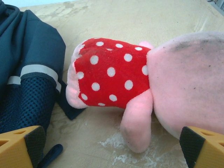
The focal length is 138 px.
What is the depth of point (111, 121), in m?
0.160
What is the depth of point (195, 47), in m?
0.095
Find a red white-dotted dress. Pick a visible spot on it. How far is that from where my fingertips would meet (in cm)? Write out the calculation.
Where the fingertips would meet: pixel (112, 132), depth ≈ 9.4 cm
Red white-dotted dress: pixel (112, 73), depth ≈ 12.2 cm
Ahead = object depth - fingertip depth = 12.2 - 9.4 = 2.8 cm
Right of the fingertips ≈ 0.0 cm
Down from the fingertips ≈ -4.3 cm
Straight-line distance = √(ahead² + right² + down²) = √(2.8² + 0.0² + (-4.3)²) = 5.1 cm
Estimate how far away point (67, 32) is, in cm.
28.6
